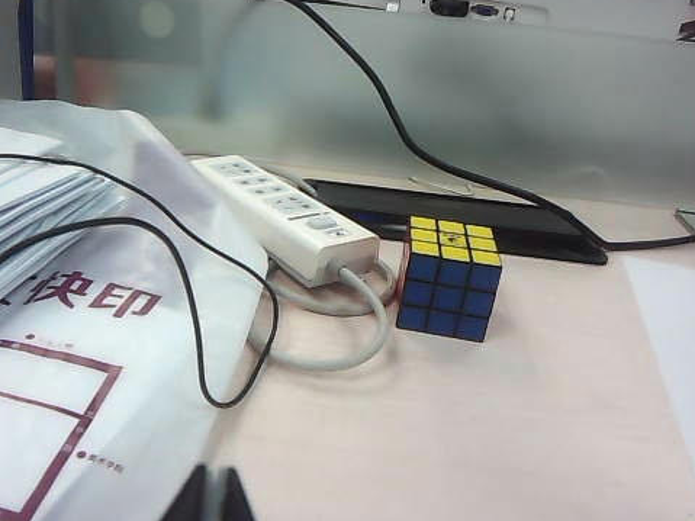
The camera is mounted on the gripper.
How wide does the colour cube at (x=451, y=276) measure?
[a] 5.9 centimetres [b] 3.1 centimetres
a

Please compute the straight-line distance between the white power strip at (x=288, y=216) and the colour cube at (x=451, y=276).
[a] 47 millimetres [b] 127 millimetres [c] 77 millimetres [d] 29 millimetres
b

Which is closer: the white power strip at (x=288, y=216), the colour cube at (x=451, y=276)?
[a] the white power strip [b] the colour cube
b

